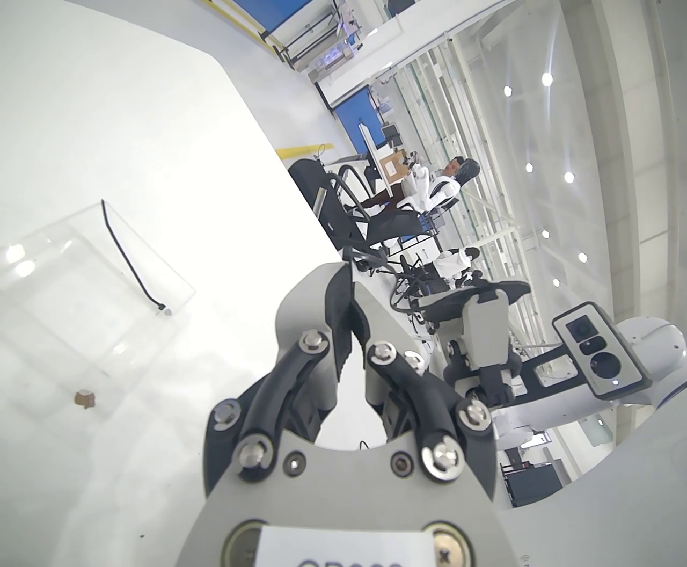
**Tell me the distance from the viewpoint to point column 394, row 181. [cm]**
244.7 cm

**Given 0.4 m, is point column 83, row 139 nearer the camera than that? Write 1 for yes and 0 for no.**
1

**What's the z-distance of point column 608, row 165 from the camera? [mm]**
3534 mm

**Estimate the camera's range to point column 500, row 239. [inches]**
221.6 in

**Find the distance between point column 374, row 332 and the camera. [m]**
0.100 m

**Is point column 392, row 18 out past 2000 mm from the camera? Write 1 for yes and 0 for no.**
1

